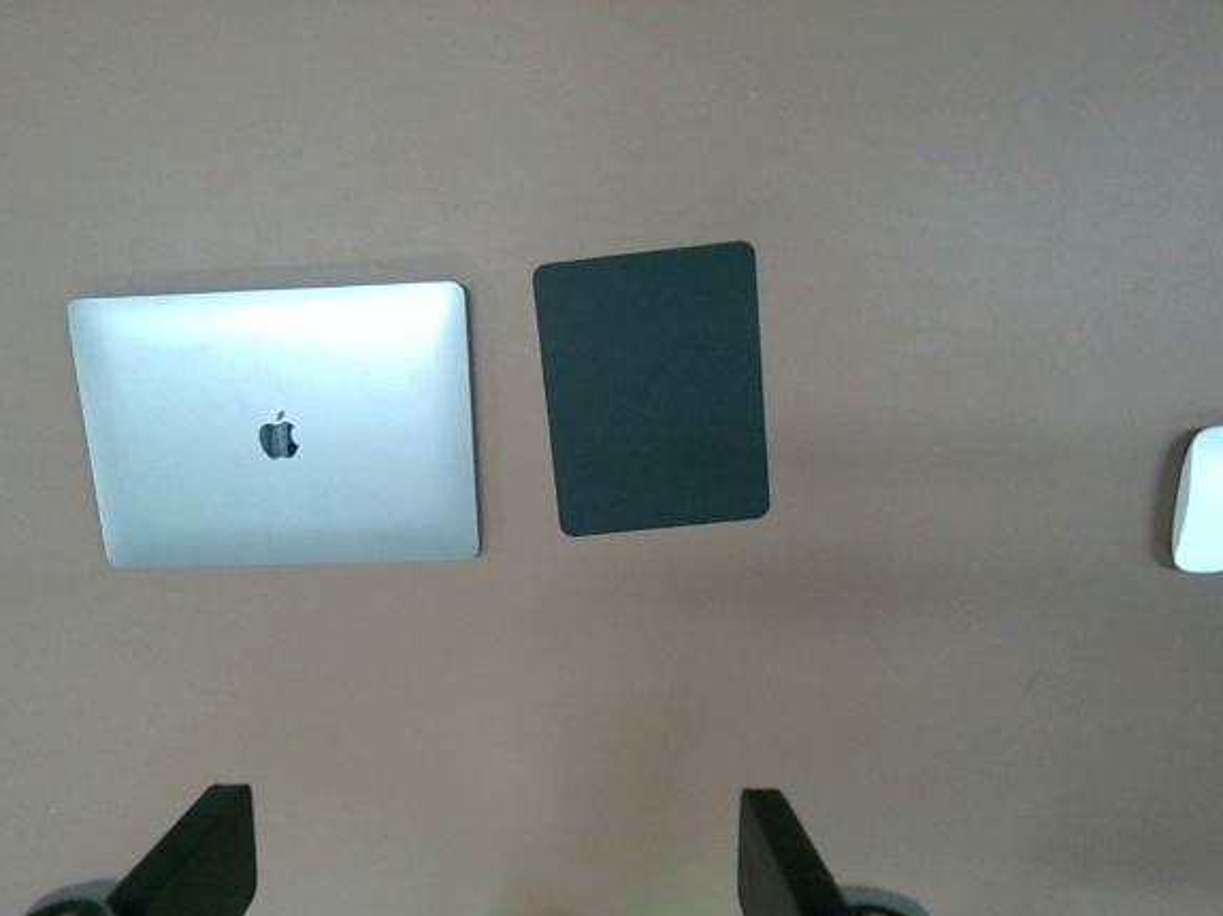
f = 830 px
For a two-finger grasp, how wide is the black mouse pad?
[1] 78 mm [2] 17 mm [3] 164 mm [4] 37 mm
3
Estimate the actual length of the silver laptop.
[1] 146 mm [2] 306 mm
2
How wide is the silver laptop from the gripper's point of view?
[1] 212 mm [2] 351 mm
1
